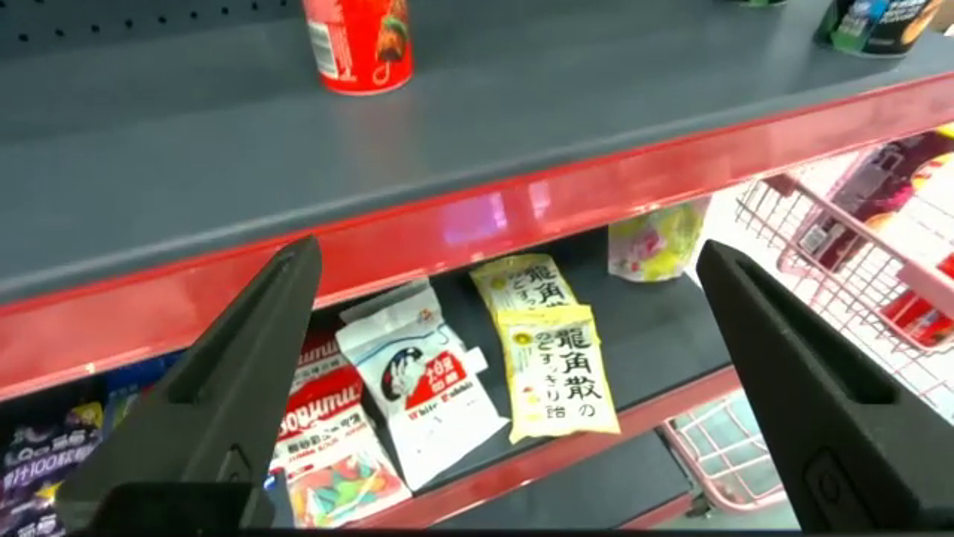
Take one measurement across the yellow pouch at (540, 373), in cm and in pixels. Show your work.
True size ≈ 12.5 cm
Endpoints: (506, 377), (603, 367)
Size in the image = sqrt((603 - 506)^2 + (377 - 367)^2) = 98 px
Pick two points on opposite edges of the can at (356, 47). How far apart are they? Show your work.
True size ≈ 6.4 cm
Endpoints: (313, 47), (410, 47)
Size in the image = 410 - 313 = 97 px
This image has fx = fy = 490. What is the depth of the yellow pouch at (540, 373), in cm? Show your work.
Distance from the camera = focal length * true size / size in the image = 490 * 12.5 / 98 = 62.5 cm
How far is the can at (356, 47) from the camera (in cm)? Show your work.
Distance from the camera = focal length * true size / size in the image = 490 * 6.4 / 97 = 32.3 cm
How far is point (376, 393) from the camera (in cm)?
58.3
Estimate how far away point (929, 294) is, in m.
0.504
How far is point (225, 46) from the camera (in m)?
0.398
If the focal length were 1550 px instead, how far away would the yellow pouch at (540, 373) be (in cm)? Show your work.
Distance from the camera = focal length * true size / size in the image = 1550 * 12.5 / 98 = 197.7 cm
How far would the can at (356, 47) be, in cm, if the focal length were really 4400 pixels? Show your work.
Distance from the camera = focal length * true size / size in the image = 4400 * 6.4 / 97 = 290.3 cm
